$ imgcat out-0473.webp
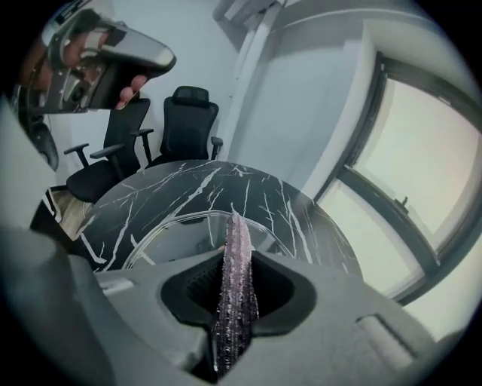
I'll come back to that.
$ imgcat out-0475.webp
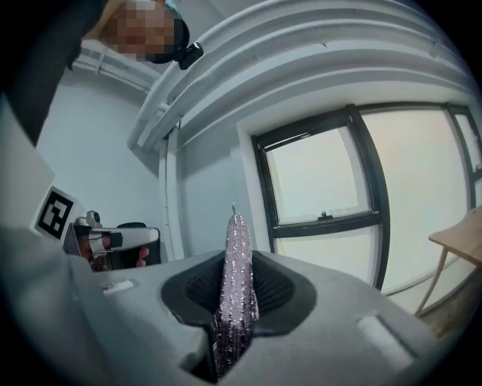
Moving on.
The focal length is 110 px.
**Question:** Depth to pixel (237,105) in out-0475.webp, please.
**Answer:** about 81 centimetres

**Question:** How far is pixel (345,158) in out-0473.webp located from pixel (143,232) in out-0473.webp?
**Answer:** about 92 centimetres

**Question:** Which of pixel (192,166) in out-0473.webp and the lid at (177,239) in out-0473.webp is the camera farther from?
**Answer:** pixel (192,166) in out-0473.webp

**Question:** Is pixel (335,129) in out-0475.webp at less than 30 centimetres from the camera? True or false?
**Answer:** false

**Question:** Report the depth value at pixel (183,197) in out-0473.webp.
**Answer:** about 28 centimetres

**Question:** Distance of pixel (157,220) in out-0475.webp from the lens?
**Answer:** about 109 centimetres

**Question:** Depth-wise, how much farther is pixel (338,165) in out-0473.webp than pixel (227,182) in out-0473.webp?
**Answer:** about 15 centimetres

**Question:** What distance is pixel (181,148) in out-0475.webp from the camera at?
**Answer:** about 120 centimetres

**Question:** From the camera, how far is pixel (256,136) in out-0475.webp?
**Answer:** about 103 centimetres

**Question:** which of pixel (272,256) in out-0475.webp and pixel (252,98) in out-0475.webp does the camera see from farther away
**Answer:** pixel (252,98) in out-0475.webp

